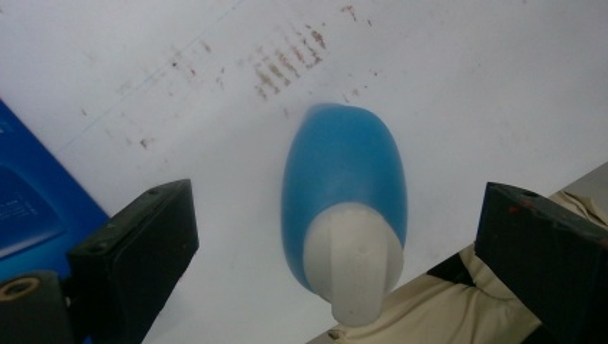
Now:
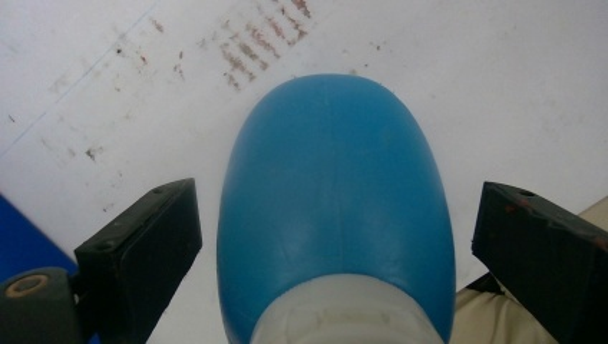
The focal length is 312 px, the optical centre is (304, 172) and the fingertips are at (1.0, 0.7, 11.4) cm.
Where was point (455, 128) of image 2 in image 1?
[432, 138]
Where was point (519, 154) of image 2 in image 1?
[481, 161]
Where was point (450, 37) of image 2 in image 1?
[431, 69]
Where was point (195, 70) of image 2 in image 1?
[233, 83]
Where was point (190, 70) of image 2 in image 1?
[228, 83]
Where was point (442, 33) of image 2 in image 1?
[425, 65]
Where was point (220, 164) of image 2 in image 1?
[246, 157]
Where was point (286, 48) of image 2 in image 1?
[305, 70]
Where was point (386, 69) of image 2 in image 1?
[381, 90]
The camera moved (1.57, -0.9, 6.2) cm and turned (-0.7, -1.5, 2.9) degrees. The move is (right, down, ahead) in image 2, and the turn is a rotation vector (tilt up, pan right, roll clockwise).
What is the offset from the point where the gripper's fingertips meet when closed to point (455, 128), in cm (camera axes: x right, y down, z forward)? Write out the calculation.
Match in image 1: (432, 138)
Lens distortion: small
Corrected for the turn = (432, 138) rotated by (0.7, 1.5, -2.9) degrees = (440, 127)
Disparity in x = 440 - 455 = -15 px
Pixels from centre = 440 - 304 = 136 px
Depth = (focal length * move right - pixels from centre * move ahead) / disparity = (312 * 1.57 - 136 * 6.2) / (-15) = (489.84 - 843.2) / (-15) = -353.36 / (-15) = 23.6 cm
Right of the camera ≈ 11.5 cm
Down from the camera ≈ -3.4 cm
From the fingertips = (right, down, depth) - fingertips = (11.5, -3.4, 23.6) - (1.0, 0.7, 11.4) = (10.5, -4.1, 12.2) cm
Between the fingers? no
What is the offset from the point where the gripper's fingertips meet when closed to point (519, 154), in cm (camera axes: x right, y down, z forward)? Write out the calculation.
Match in image 1: (481, 161)
Lens distortion: small
Corrected for the turn = (481, 161) rotated by (0.7, 1.5, -2.9) degrees = (491, 148)
Disparity in x = 491 - 519 = -28 px
Pixels from centre = 491 - 304 = 187 px
Depth = (focal length * move right - pixels from centre * move ahead) / disparity = (312 * 1.57 - 187 * 6.2) / (-28) = (489.84 - 1159.4) / (-28) = -669.56 / (-28) = 23.9 cm
Right of the camera ≈ 16.7 cm
Down from the camera ≈ -1.4 cm
From the fingertips = (right, down, depth) - fingertips = (16.7, -1.4, 23.9) - (1.0, 0.7, 11.4) = (15.7, -2.1, 12.5) cm
Between the fingers? no
